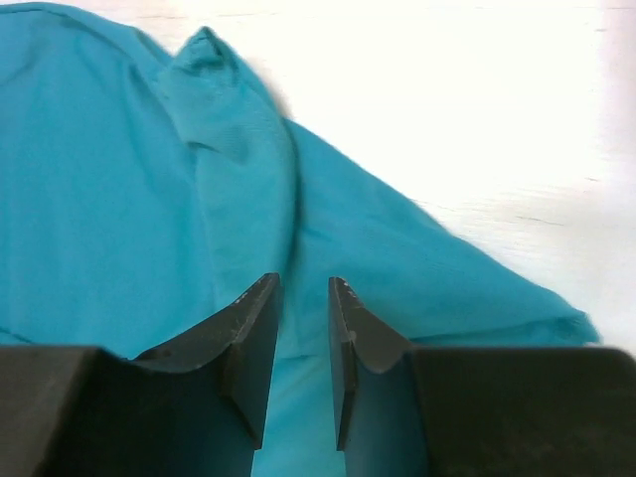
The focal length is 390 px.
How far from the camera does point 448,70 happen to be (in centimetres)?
19.0

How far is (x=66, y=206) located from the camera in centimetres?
27.6

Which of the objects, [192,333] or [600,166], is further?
[600,166]

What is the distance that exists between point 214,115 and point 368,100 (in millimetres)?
90

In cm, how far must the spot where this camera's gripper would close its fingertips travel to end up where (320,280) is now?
6.0

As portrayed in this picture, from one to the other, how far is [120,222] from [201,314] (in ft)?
0.283

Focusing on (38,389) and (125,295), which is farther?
(125,295)

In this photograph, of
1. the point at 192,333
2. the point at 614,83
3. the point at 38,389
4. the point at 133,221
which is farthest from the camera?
the point at 133,221

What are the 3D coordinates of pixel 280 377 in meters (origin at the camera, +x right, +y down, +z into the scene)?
(-0.020, 0.072, 0.211)

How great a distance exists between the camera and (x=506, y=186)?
183mm

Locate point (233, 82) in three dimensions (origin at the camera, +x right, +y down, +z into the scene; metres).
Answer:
(-0.048, -0.092, 0.220)

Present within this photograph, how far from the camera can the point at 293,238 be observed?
0.216 m

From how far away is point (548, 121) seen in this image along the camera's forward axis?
0.177m

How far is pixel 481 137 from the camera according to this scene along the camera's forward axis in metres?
0.186

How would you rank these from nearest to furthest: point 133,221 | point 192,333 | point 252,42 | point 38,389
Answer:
1. point 38,389
2. point 192,333
3. point 252,42
4. point 133,221

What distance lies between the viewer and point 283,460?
216mm

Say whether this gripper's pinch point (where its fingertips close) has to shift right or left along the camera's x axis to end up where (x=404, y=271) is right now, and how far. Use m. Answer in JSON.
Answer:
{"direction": "right", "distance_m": 0.049}

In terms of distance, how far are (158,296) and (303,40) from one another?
7.02 inches

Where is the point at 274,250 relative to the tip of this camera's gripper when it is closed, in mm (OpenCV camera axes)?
(-18, -13, 64)

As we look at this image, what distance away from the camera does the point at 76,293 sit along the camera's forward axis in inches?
10.79

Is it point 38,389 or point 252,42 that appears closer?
point 38,389

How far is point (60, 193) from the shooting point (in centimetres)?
27.8

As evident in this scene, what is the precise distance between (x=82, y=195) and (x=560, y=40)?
11.69 inches

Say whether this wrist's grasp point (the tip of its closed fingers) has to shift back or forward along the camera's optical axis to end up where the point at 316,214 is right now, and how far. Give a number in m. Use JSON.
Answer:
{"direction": "forward", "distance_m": 0.063}

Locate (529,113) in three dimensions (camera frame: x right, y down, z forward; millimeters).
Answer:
(98, -61, 179)

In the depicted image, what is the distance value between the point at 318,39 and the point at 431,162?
0.304ft

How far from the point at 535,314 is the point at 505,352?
0.521 feet
